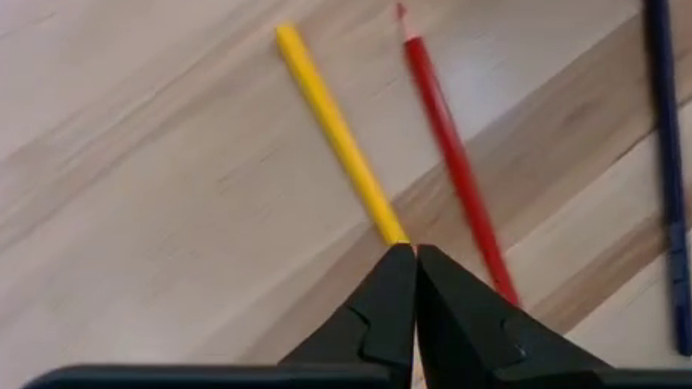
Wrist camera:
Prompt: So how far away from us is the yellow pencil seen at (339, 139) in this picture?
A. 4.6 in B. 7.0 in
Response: B

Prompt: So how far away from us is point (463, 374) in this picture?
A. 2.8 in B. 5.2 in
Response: A

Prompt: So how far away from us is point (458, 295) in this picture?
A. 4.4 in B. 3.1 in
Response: B

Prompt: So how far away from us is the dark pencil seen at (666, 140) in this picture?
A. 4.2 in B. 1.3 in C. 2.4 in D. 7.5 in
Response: D

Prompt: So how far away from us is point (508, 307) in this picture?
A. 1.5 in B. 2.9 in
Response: B

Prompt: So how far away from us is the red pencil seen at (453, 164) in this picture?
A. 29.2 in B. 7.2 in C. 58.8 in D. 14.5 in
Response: B

